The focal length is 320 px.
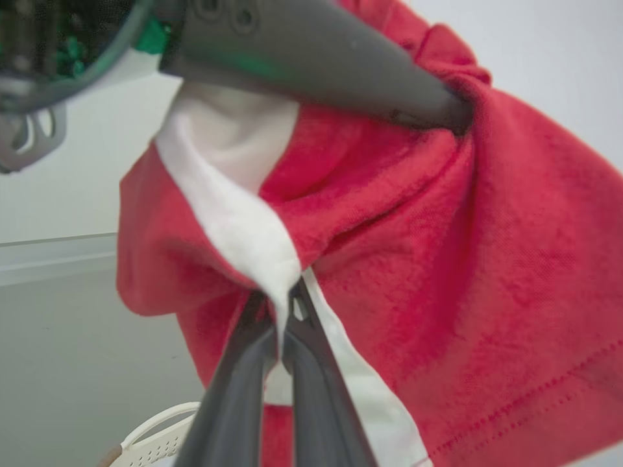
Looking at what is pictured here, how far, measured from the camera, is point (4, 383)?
0.418 meters

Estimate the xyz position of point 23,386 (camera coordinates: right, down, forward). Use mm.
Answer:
(-436, 231, 412)

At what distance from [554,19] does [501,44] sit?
0.076 m

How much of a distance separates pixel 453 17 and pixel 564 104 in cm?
25.8

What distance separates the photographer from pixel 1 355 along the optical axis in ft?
1.441

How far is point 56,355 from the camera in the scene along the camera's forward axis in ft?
1.487

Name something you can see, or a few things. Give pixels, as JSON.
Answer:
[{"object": "basket", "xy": [148, 441]}, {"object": "garment", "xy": [486, 259]}]

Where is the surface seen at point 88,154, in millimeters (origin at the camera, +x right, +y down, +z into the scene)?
(-377, -135, 510)

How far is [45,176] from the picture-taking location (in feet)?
1.591

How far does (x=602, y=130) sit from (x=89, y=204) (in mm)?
823

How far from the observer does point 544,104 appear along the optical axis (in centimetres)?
52.4

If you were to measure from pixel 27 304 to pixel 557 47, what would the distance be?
96.3cm

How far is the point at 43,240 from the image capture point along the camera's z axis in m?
0.524

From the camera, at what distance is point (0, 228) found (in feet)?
1.565

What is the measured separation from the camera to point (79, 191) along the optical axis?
1.711ft
